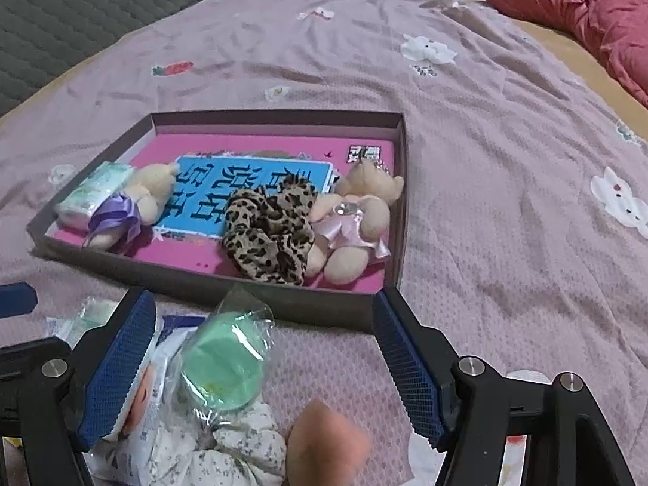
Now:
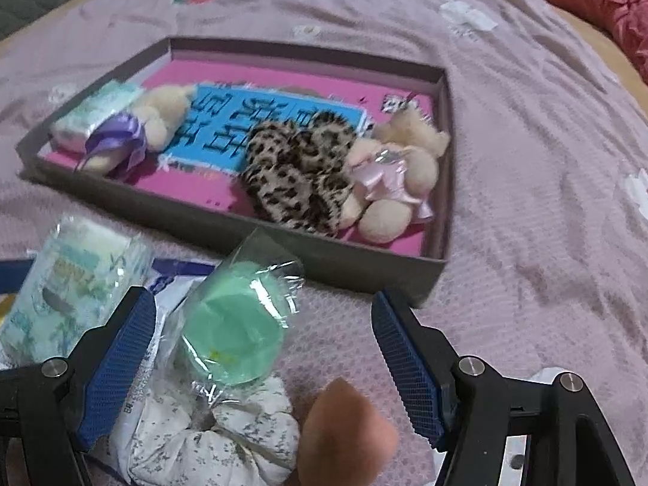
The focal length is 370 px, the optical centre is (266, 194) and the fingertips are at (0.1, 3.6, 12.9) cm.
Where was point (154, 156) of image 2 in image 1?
[149, 228]
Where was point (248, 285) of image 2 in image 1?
[230, 330]
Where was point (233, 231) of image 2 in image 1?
[218, 288]
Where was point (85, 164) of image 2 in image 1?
[90, 242]
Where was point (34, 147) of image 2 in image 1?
[42, 228]
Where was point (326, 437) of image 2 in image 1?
[310, 449]
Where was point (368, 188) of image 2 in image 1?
[329, 239]
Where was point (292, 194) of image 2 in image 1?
[262, 254]
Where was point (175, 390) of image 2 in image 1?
[182, 421]
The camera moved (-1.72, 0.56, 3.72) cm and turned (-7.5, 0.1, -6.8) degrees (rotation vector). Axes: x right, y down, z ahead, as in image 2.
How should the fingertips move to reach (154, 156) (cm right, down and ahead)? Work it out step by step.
Same point in image 1: (149, 228)
Lens distortion: small
With the camera's turn undone = (149, 228) rotated by (7.5, -0.1, 6.8) degrees = (148, 165)
Shift in y = 165 − 156 = 9 px, too small to triangulate
Depth ≈ 26.2 cm
Right of the camera ≈ -8.2 cm
Down from the camera ≈ -2.8 cm
From the fingertips = (right, down, depth) − fingertips = (-8.2, -2.8, 26.2) − (0.1, 3.6, 12.9) = (-8.3, -6.4, 13.3) cm
Between the fingers? no
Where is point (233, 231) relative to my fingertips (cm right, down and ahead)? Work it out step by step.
Same point in image 1: (218, 288)
Lens distortion: too large to triangulate
Depth ≈ 18.1 cm
Right of the camera = (x − centre x) × depth / focal length = (233 − 266) × 18.1 / 370 = -1.6 cm
Down from the camera = (y − centre y) × depth / focal length = (231 − 194) × 18.1 / 370 = 1.8 cm
From the fingertips = (right, down, depth) − fingertips = (-1.6, 1.8, 18.1) − (0.1, 3.6, 12.9) = (-1.7, -1.8, 5.2) cm
Between the fingers? no
